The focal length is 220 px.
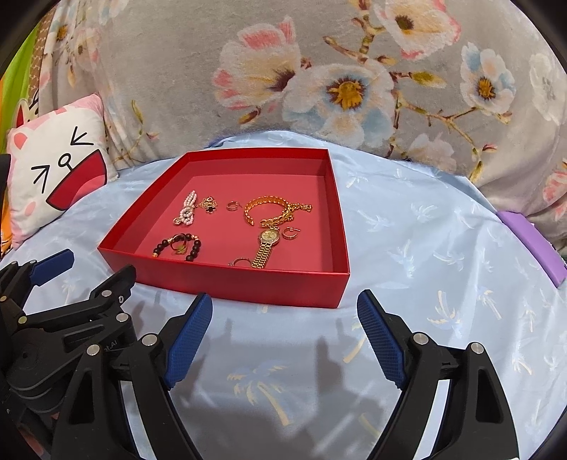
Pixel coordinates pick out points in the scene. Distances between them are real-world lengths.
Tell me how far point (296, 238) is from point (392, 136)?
32.1 centimetres

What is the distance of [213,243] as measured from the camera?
0.786 feet

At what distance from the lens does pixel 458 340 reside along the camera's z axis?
134mm

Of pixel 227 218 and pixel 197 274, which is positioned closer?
pixel 197 274

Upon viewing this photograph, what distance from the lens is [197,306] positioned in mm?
93

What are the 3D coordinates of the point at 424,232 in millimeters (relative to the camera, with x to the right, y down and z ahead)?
(188, -7, 252)

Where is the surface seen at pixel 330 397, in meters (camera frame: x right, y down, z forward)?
(0.031, 0.107, 0.116)

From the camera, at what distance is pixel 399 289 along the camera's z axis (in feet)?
0.628

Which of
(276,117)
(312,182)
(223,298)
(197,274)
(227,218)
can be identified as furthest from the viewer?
(276,117)

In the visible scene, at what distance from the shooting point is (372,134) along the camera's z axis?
0.380 metres

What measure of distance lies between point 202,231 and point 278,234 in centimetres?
9.5

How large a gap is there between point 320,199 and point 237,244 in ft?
0.435

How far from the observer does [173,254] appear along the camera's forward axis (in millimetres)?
226

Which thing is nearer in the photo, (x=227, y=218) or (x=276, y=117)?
(x=227, y=218)

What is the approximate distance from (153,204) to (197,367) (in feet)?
0.742

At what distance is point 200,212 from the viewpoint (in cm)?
28.3

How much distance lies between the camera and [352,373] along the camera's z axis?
13.0cm

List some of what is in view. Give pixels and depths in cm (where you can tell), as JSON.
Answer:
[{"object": "grey floral blanket", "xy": [319, 81], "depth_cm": 32.2}, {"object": "purple block", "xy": [528, 241]}]
